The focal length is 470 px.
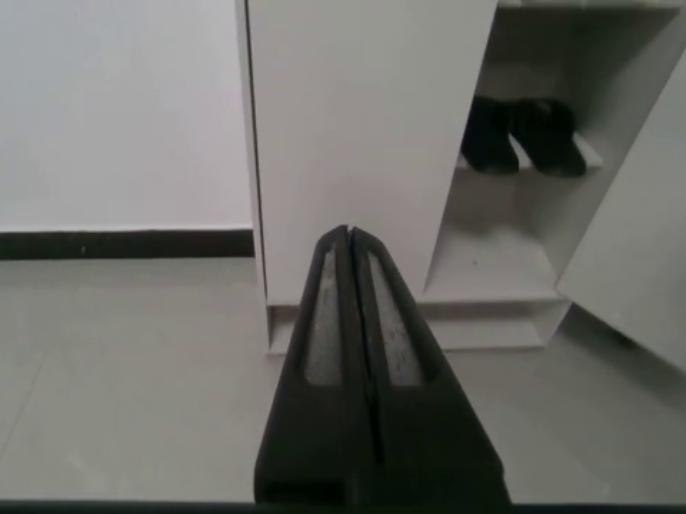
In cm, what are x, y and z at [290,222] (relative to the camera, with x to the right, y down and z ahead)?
(-7.9, -5.2, 68.6)

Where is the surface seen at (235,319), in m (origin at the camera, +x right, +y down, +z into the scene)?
(-0.232, 0.132, 0.979)

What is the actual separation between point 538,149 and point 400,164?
0.896ft

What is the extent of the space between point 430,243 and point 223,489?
20.83 inches

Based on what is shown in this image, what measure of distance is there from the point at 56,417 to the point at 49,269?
0.390m

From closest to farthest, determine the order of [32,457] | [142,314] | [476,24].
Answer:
[476,24], [32,457], [142,314]

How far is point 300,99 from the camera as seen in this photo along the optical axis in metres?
0.563

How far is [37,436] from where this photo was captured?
779 millimetres

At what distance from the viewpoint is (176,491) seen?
2.430 feet

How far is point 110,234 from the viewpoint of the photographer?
3.346 feet

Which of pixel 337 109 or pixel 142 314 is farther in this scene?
pixel 142 314

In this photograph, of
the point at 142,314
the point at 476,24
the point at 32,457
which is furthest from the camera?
the point at 142,314

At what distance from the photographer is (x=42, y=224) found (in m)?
0.995

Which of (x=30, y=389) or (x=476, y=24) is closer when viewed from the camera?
(x=476, y=24)

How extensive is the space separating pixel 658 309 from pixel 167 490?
836 mm

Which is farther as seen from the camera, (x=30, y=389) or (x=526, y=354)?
(x=526, y=354)

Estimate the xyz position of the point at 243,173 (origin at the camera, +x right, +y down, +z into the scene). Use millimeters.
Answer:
(-207, -173, 951)

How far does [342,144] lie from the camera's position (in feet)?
2.013

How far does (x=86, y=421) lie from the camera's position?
80.3 cm

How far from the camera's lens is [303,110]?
57.4cm

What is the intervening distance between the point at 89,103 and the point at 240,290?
1.572ft

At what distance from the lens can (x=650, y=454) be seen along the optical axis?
33.72 inches

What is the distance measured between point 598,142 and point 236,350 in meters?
0.748
